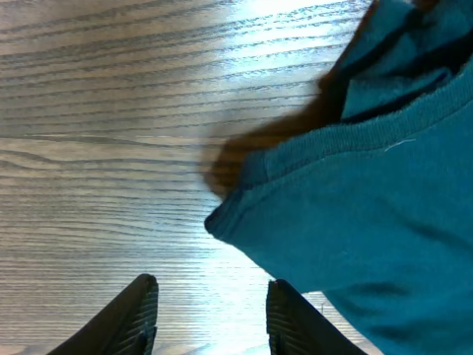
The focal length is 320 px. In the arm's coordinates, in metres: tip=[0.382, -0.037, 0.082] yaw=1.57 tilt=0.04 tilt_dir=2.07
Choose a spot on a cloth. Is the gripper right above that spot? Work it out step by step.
Cloth: pixel (374, 211)
Going straight down, the gripper lands at: (208, 170)
Offset right in the picture ≈ 0.090 m
Offset up in the picture ≈ -0.018 m
Picture right, in the arm's axes = (cos(yaw), sin(yaw)) = (cos(1.57), sin(1.57)) = (0.001, 1.000)
Picture up, in the arm's axes = (-sin(yaw), cos(yaw)) = (-1.000, 0.001)
Move = offset right * picture right + offset up * picture up = 0.090 * (0.001, 1.000) + (-0.018) * (-1.000, 0.001) = (0.018, 0.090) m
New position = tip + move = (0.382, -0.037) + (0.018, 0.090) = (0.400, 0.053) m
Length of the move = sqrt(0.018^2 + 0.090^2) = 0.092 m
Lined up (within 0.02 m)? 0.092 >= 0.02, so no
